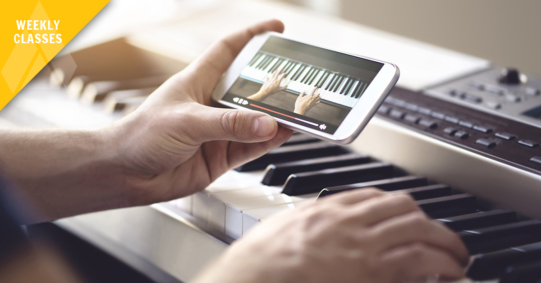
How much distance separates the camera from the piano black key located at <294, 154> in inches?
23.0
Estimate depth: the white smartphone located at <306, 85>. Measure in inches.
20.0
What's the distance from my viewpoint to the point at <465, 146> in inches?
20.8
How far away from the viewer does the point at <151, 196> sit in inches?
21.6
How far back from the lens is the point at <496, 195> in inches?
20.1
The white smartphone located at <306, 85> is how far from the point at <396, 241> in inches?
5.8
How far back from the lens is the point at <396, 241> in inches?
15.9
